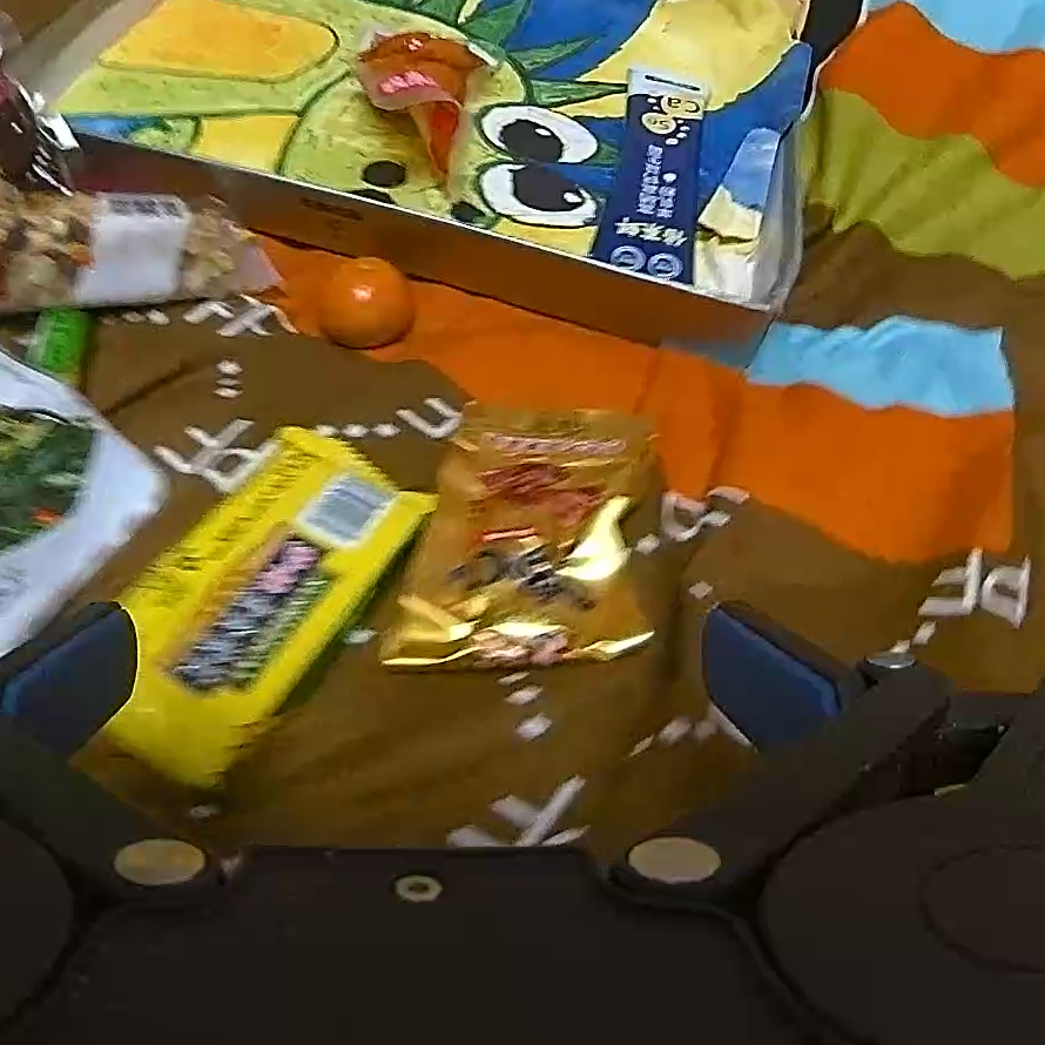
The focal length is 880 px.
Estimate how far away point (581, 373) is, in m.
0.296
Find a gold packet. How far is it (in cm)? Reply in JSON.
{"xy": [544, 539], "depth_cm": 22.4}
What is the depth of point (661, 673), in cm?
19.7
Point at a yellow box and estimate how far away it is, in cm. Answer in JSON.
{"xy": [268, 598], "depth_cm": 20.8}
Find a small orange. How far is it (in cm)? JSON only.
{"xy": [364, 301], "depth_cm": 29.5}
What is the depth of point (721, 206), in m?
0.352
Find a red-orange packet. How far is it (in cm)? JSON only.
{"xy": [420, 87], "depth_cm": 31.5}
